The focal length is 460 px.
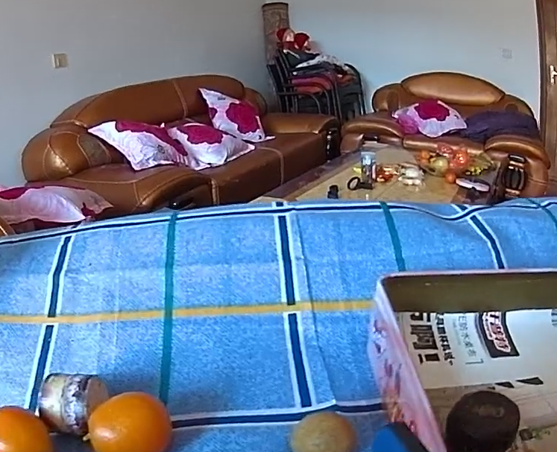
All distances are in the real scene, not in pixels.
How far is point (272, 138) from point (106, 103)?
1132 millimetres

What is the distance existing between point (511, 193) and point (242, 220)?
305.8cm

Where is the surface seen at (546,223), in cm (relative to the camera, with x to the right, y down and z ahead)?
(22.6, -1.1, 33.6)

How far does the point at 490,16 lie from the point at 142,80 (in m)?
3.039

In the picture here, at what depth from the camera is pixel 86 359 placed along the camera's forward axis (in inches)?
9.88

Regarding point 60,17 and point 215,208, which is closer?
point 215,208

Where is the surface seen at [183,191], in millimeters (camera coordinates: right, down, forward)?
(-418, -160, 2010)

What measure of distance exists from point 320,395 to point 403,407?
6.1 cm

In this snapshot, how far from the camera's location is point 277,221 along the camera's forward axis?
0.324 m

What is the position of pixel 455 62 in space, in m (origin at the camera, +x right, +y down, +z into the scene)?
(1.651, -1.502, 3.744)

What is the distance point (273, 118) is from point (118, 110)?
134.1cm

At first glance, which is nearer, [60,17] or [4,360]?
[4,360]

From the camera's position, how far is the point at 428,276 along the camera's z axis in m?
0.264

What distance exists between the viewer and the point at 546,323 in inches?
10.98

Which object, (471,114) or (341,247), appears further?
(471,114)

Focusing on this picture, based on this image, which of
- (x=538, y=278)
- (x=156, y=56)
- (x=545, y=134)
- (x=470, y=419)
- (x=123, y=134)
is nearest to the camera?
(x=470, y=419)

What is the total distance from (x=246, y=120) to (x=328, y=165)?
1201 millimetres

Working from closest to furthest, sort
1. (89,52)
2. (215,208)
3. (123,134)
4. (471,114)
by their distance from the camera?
(215,208)
(123,134)
(89,52)
(471,114)

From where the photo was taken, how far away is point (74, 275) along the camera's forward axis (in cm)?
28.7

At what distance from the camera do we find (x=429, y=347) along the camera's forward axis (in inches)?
10.38

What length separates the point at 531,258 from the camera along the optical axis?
317mm

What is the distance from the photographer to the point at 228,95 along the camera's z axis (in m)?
3.308

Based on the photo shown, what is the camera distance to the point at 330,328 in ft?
0.926
